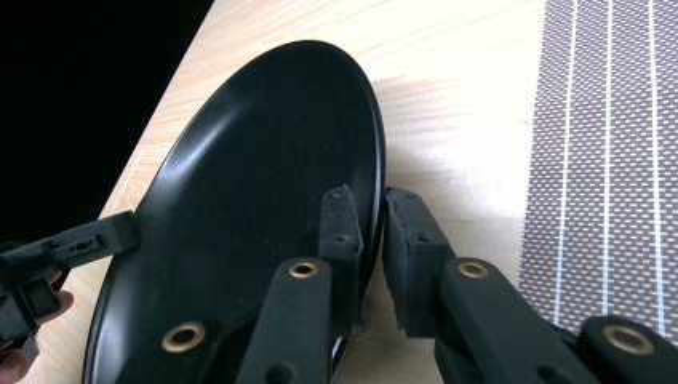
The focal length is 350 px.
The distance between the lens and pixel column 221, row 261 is 0.205 m.
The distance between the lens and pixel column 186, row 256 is 0.222 m.
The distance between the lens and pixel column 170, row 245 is 0.230 m.
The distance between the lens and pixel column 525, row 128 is 0.150 m.
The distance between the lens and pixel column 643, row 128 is 0.124 m.
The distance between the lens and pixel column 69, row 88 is 0.734 m.
